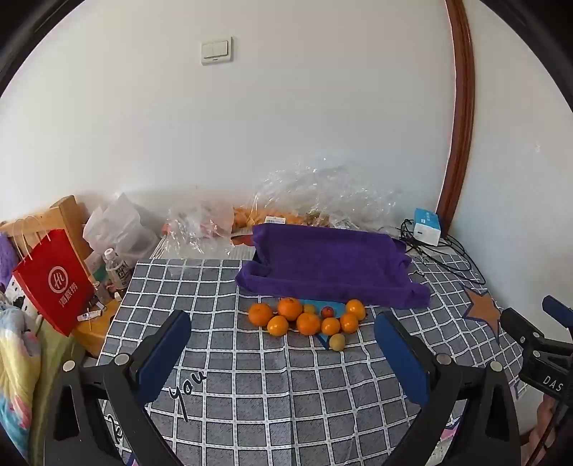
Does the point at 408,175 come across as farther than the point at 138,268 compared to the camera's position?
Yes

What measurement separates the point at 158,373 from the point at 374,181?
0.720m

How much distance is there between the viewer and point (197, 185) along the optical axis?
62.4 cm

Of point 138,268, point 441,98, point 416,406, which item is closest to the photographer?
point 416,406

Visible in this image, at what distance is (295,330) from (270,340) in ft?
0.151

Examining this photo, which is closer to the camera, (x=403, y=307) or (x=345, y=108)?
(x=403, y=307)

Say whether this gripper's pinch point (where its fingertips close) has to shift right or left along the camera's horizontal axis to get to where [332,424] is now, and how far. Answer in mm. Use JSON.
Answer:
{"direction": "right", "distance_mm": 65}

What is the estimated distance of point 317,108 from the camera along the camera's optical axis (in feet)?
1.708

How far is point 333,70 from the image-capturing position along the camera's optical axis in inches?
17.89

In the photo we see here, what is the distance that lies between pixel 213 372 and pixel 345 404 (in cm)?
19.3

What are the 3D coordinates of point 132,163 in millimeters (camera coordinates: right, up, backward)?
(-492, 279, -557)

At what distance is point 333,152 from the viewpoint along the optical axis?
23.29 inches

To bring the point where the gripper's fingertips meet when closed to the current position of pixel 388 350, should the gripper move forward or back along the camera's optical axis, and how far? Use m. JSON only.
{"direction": "back", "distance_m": 0.041}

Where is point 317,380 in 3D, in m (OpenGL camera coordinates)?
(0.049, -0.188, -0.272)

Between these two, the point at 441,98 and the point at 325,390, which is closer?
the point at 325,390

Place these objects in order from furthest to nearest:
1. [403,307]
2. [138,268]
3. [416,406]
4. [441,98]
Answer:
[441,98]
[138,268]
[403,307]
[416,406]

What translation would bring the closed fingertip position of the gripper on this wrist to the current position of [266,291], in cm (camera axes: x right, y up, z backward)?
(-3.0, -4.5, -27.4)

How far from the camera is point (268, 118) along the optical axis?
53.2cm

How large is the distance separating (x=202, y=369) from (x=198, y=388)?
3.2 centimetres

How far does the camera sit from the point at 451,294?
0.393 meters

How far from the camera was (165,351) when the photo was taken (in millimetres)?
77

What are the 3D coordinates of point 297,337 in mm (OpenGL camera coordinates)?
(23, -144, -335)

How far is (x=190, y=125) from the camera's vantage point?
522mm

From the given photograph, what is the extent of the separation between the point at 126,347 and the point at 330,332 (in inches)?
13.68

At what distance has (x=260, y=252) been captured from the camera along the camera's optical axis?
1.555 feet

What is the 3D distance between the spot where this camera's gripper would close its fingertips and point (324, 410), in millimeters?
216

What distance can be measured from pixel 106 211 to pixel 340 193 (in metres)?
0.675
